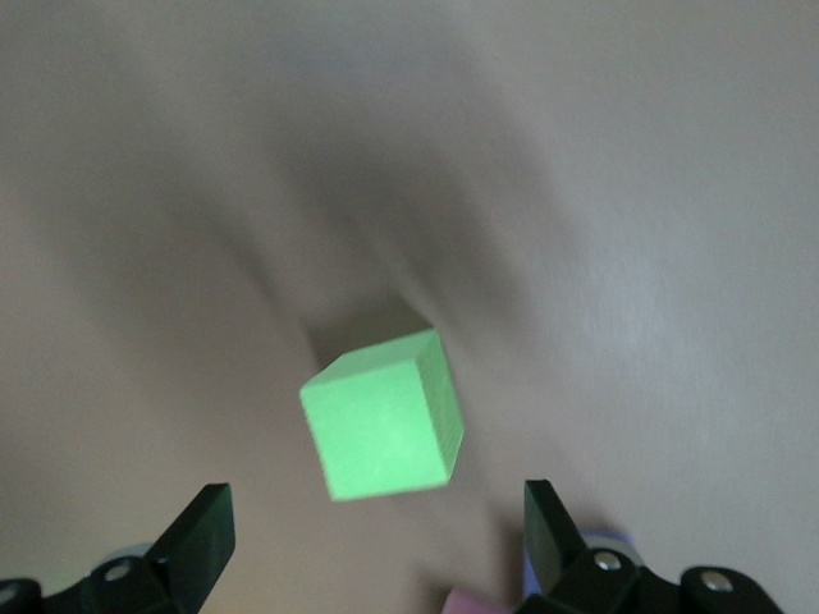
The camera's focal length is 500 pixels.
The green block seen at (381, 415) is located 6.1 cm from the end effector's fingertips.
